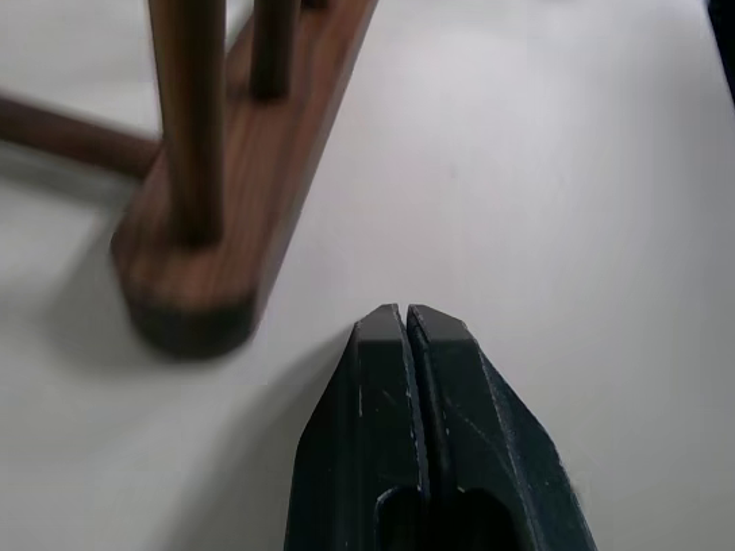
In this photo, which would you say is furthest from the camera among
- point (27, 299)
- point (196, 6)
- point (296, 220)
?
point (296, 220)

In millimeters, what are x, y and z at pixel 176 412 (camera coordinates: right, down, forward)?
(-31, 22, 85)

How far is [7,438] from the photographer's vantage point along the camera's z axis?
0.077 m

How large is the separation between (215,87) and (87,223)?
0.157 feet

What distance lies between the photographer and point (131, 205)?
3.50 inches

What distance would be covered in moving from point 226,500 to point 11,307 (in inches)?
1.92

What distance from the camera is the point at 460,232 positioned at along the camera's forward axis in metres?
0.123

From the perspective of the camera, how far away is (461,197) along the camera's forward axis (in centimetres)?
13.0

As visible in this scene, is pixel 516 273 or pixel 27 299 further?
pixel 516 273

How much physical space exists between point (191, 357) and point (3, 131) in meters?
0.057

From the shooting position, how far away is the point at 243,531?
0.078m

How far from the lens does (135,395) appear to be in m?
0.085

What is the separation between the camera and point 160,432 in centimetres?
8.3

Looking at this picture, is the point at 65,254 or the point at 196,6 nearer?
the point at 196,6

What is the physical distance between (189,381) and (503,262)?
7.1 centimetres

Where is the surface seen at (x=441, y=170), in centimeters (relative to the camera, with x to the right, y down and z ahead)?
(1.8, -2.6, 13.4)

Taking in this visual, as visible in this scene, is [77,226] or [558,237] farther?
[558,237]

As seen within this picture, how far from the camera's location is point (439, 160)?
136mm

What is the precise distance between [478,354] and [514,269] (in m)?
0.047

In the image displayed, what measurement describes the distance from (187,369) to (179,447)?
13mm

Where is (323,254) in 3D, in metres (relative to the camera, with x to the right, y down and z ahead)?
(-0.009, -0.004, 0.112)

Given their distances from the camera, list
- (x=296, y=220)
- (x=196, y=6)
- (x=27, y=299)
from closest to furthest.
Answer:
(x=196, y=6)
(x=27, y=299)
(x=296, y=220)

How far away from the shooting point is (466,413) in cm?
6.6
